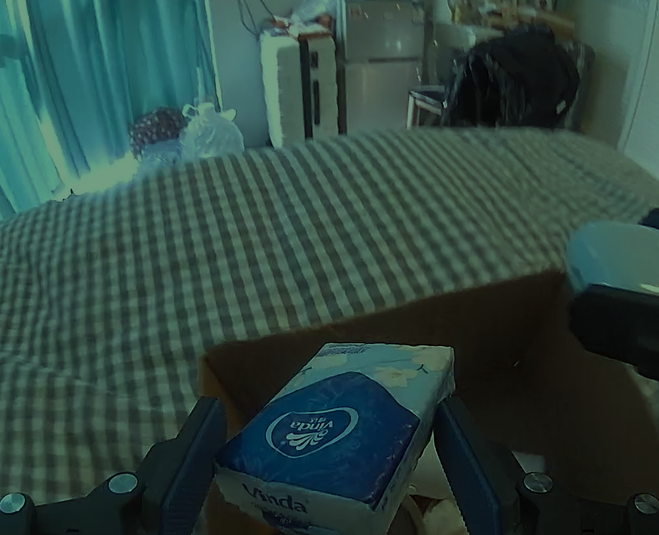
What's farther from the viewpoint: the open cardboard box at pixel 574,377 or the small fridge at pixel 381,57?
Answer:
The small fridge.
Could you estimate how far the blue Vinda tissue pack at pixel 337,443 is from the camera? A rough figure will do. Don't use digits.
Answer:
Ninety-two millimetres.
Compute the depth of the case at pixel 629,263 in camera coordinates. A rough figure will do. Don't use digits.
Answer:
Eighty-five millimetres.
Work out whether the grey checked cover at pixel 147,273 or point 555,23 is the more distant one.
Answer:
Point 555,23.
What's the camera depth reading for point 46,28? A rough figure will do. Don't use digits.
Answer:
One thousand three hundred forty-three millimetres.
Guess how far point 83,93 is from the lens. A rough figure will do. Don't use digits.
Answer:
One thousand six hundred fifty-one millimetres.
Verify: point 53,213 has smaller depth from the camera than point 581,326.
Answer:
No.
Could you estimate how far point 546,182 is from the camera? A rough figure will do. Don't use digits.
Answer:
Four hundred eighty-seven millimetres.
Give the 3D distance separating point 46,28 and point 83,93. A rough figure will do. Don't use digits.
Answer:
Four hundred thirty-five millimetres.
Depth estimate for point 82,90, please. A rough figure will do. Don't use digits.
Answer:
One thousand six hundred thirty-eight millimetres.
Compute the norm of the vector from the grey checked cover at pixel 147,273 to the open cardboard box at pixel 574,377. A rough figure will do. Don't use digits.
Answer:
Three hundred seventy-one millimetres.
